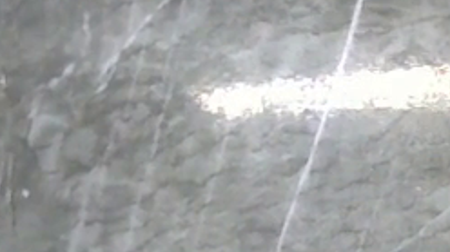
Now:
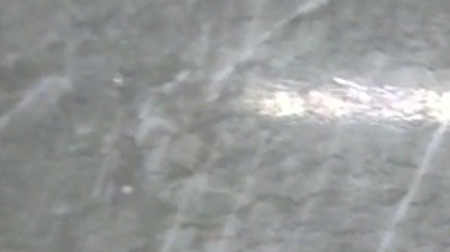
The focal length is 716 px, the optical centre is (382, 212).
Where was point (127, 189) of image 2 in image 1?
[26, 192]
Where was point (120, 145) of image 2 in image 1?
[13, 148]
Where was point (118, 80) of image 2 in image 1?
[3, 81]
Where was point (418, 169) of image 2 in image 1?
[314, 136]
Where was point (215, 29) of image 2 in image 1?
[95, 18]
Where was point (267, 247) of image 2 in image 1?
[174, 233]
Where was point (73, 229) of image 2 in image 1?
out of view
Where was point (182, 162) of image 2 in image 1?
[78, 157]
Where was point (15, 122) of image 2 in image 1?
out of view
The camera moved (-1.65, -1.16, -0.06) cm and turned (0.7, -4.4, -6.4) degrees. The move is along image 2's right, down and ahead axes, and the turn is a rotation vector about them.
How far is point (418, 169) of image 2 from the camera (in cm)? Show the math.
In image 1: (314, 136)
Lens distortion: small
With the camera's turn undone = (314, 136) rotated by (-0.7, 4.4, 6.4) degrees = (377, 141)
Parallax in x = 377 - 418 = -41 px
Pixels from centre = 377 - 382 = -5 px
Depth = (focal length * move right - pixels from centre * move ahead) / parallax = (716 * (-1.65) - (-5) * (-0.06)) / (-41) = (-1181.4 - 0.3) / (-41) = -1181.7 / (-41) = 28.8 cm
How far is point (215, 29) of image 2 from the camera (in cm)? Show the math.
In image 1: (95, 18)
Lens distortion: small
With the camera's turn undone = (95, 18) rotated by (-0.7, 4.4, 6.4) degrees = (180, 5)
Parallax in x = 180 - 215 = -35 px
Pixels from centre = 180 - 382 = -202 px
Depth = (focal length * move right - pixels from centre * move ahead) / parallax = (716 * (-1.65) - (-202) * (-0.06)) / (-35) = (-1181.4 - 12.12) / (-35) = -1193.52 / (-35) = 34.1 cm
